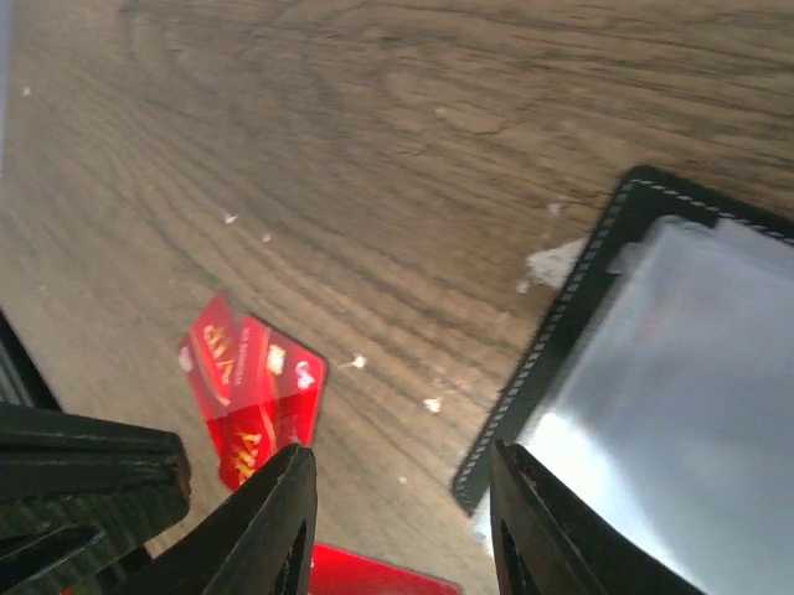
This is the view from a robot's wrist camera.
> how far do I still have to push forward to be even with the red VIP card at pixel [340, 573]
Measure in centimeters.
Roughly 5.0 centimeters.
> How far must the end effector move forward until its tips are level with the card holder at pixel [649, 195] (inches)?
Roughly 1.5 inches.
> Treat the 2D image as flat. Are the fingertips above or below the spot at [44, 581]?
Above.
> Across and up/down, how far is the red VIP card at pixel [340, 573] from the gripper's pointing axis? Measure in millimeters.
Left by 23 millimeters, down by 102 millimeters.
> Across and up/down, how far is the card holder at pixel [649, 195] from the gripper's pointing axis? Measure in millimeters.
Right by 56 millimeters, up by 46 millimeters.
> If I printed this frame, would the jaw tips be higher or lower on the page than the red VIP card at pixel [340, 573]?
Higher.
